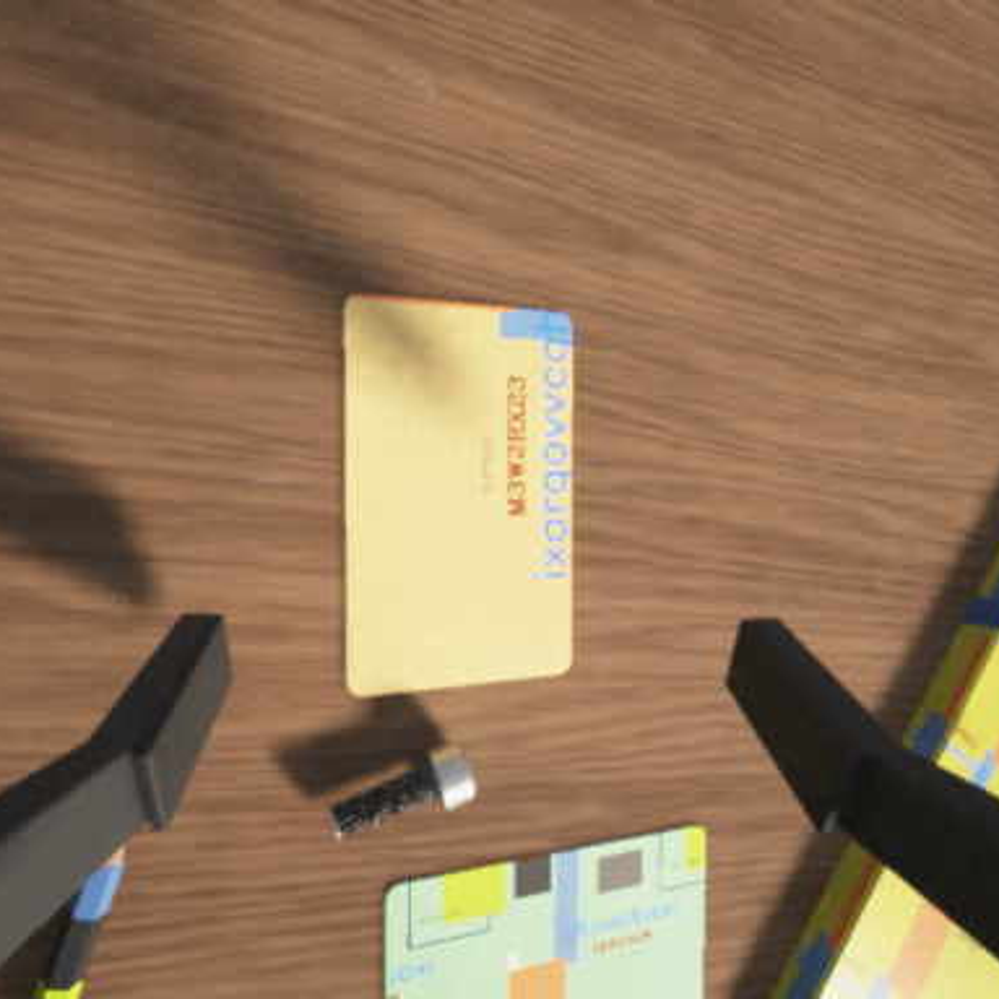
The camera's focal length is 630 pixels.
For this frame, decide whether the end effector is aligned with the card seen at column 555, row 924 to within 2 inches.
no

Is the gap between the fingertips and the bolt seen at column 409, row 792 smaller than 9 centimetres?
yes

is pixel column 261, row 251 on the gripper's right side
no

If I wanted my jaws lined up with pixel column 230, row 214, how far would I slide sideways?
4.9 centimetres left

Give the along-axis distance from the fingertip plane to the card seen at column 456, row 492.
3.5 centimetres

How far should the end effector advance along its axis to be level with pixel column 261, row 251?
4.3 centimetres

